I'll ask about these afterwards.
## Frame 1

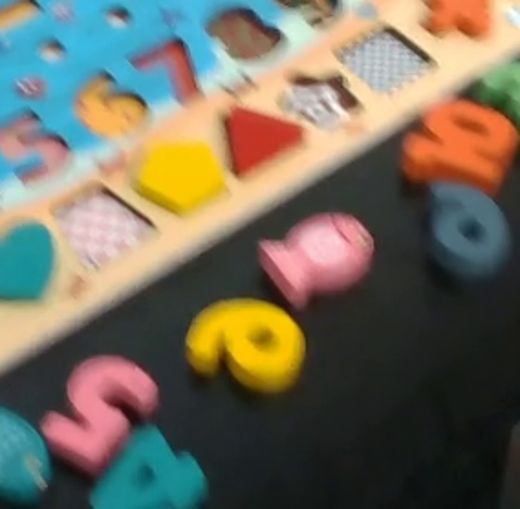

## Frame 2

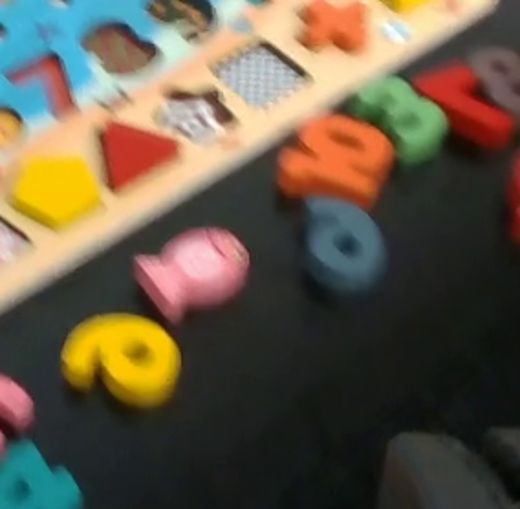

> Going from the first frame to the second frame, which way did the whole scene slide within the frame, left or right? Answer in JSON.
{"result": "left"}
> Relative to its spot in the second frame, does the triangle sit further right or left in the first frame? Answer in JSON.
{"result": "right"}
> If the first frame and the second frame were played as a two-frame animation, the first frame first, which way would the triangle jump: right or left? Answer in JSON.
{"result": "left"}
